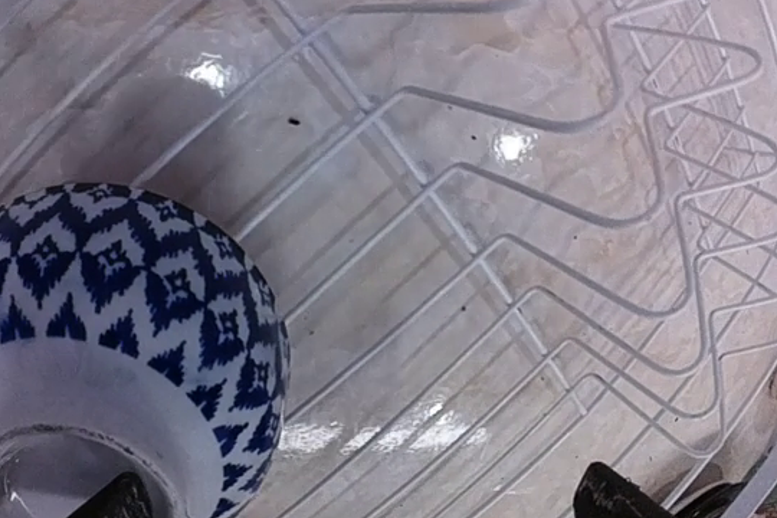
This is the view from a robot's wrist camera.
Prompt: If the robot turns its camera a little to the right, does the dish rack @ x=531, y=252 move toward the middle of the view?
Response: yes

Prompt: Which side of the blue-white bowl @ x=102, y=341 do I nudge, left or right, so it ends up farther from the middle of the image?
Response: right

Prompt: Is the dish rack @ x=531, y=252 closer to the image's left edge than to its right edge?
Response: no

